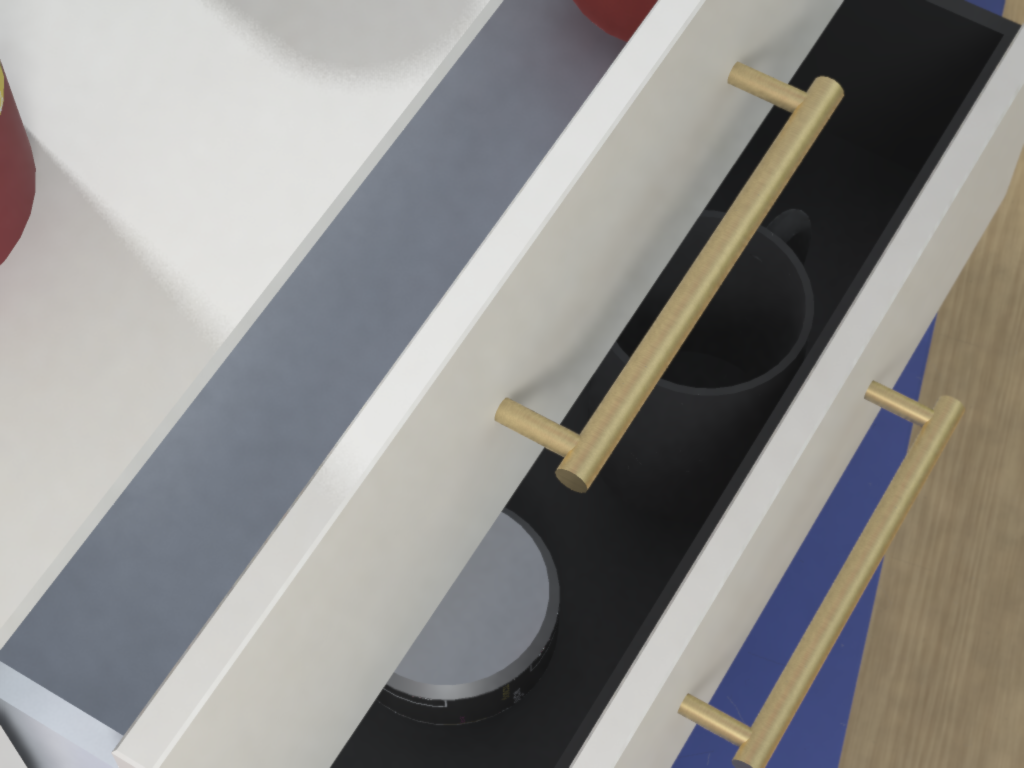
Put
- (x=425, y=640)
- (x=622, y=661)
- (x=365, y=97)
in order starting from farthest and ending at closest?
(x=425, y=640)
(x=622, y=661)
(x=365, y=97)

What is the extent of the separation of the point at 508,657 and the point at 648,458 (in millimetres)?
95

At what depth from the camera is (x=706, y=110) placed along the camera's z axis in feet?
2.184

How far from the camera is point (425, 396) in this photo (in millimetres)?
540

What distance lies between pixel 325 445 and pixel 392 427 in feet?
0.496

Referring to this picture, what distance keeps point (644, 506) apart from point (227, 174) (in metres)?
0.312

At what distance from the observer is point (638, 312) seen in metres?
0.823

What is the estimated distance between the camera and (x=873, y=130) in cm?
90.4

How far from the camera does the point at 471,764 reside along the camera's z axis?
777mm

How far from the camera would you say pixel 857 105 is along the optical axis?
0.897 metres

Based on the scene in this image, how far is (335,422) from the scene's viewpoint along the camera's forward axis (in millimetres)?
685

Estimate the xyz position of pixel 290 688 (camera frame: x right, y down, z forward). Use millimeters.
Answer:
(-60, 82, 553)

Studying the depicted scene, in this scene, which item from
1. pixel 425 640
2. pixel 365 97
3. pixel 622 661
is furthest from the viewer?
pixel 425 640

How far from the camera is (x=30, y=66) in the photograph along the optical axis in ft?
1.903

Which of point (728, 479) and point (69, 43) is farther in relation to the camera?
point (728, 479)

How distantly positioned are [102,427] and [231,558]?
0.146 meters

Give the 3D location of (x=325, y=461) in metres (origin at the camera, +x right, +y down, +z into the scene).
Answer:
(-0.048, 0.020, 0.528)

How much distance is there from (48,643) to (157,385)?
15.3 cm

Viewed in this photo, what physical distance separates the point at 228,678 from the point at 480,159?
11.25 inches

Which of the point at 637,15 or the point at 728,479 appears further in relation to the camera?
the point at 728,479

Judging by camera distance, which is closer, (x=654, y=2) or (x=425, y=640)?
(x=654, y=2)

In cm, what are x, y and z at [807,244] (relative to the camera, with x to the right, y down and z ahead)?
(11.8, -5.6, 82.1)

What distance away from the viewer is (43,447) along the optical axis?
520mm
